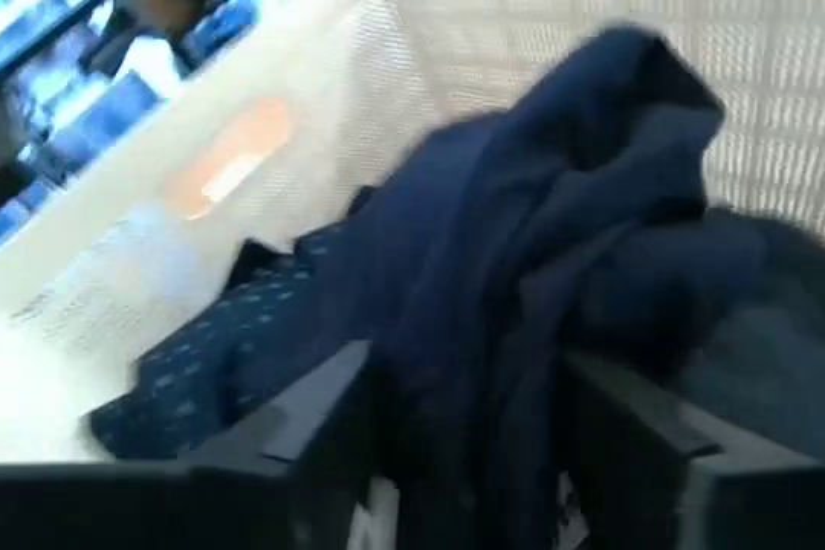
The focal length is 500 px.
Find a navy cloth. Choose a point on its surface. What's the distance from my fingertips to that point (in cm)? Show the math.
Where the fingertips would meet: at (464, 362), depth ~ 10.9 cm
Navy cloth: at (543, 193), depth ~ 8.6 cm
Ahead = object depth - fingertip depth = 8.6 - 10.9 = -2.3 cm
Right of the fingertips ~ 1.2 cm
Down from the fingertips ~ -3.3 cm
Total distance = sqrt(ahead**2 + right**2 + down**2) = sqrt((-2.3)**2 + 1.2**2 + (-3.3)**2) = 4.2 cm
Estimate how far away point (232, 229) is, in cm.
27.8
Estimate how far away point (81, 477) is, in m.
0.03
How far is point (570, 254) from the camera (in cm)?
8.3
